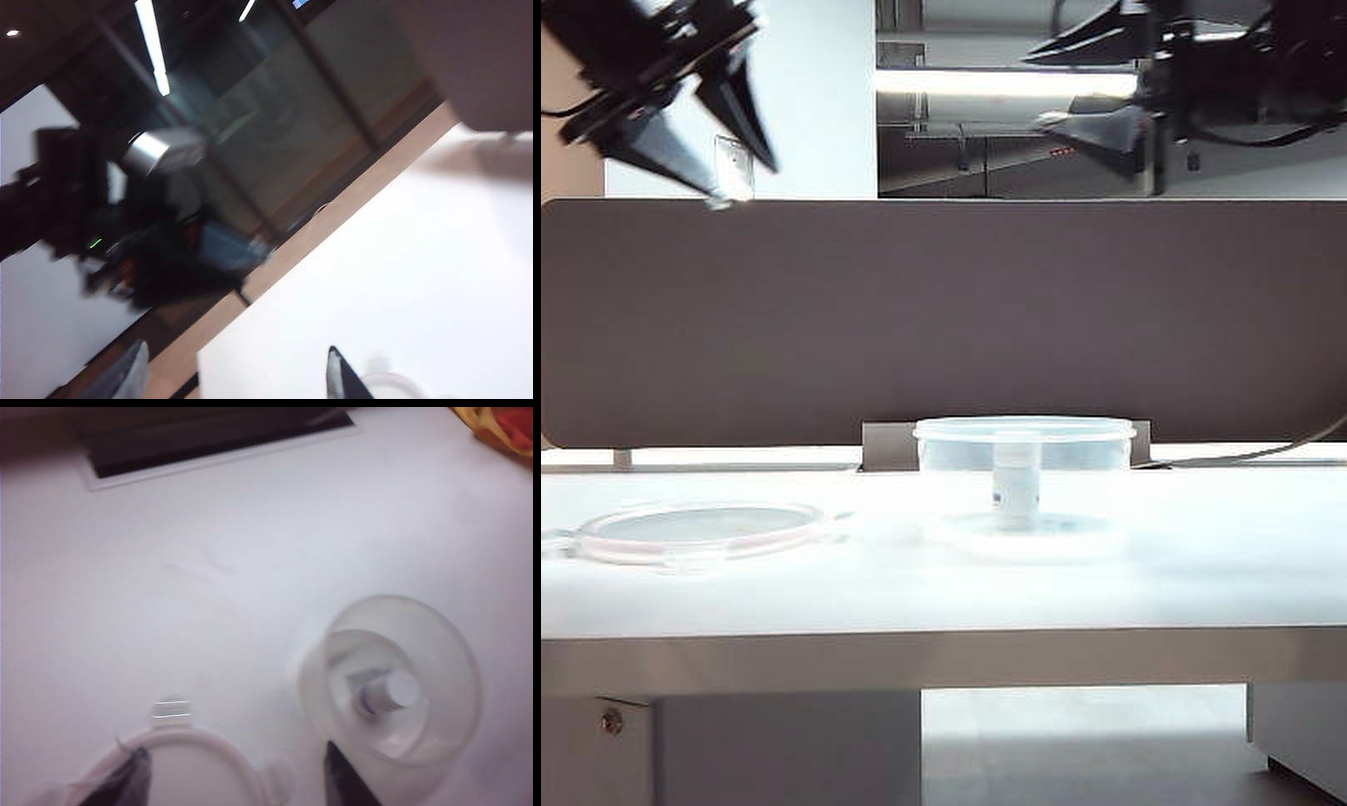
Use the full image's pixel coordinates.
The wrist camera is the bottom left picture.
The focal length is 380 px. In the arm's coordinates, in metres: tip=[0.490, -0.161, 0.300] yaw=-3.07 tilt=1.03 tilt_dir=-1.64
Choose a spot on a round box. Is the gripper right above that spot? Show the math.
Round box: at (392, 693)
Where the gripper would land: (187, 798)
Offset right in the picture ≈ 0.156 m
Offset up in the picture ≈ 0.082 m
Picture right, in the arm's axes = (cos(yaw), sin(yaw)) = (cos(-3.07), sin(-3.07)) = (-0.997, -0.072)
Picture up, in the arm's axes = (-sin(yaw), cos(yaw)) = (0.072, -0.997)
Move = offset right * picture right + offset up * picture up = 0.156 * (-0.997, -0.072) + 0.082 * (0.072, -0.997) = (-0.150, -0.093) m
Target = tip + move = (0.490, -0.161) + (-0.150, -0.093) = (0.340, -0.254) m
Distance to move = sqrt((-0.150)^2 + (-0.093)^2) = 0.176 m
Lined up (within 0.02 m)? 0.176 >= 0.02, so no
